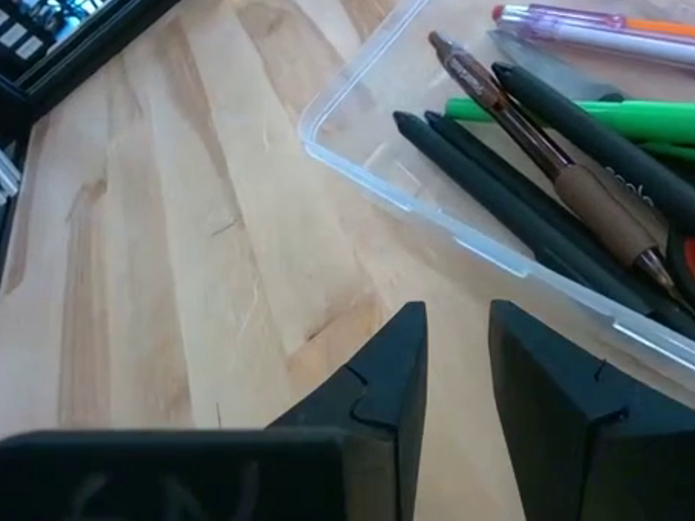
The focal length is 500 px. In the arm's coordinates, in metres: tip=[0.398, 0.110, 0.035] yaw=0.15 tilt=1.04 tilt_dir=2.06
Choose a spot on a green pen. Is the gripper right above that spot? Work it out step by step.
Green pen: pixel (668, 123)
Spot straight below the gripper: (533, 385)
Gap right in the image ≈ 0.052 m
Gap up in the image ≈ 0.058 m
Image right, in the arm's axes = (cos(yaw), sin(yaw)) = (cos(0.15), sin(0.15)) = (0.989, 0.149)
Image up, in the arm's axes = (-sin(yaw), cos(yaw)) = (-0.149, 0.989)
Move = gap right × image right + gap up × image up = 0.052 × (0.989, 0.149) + 0.058 × (-0.149, 0.989) = (0.043, 0.065) m
Goal = tip + move = (0.398, 0.110) + (0.043, 0.065) = (0.441, 0.175) m
Distance to move = √(0.043² + 0.065²) = 0.078 m
Lined up (within 0.02 m)? 0.078 ≥ 0.02, so no
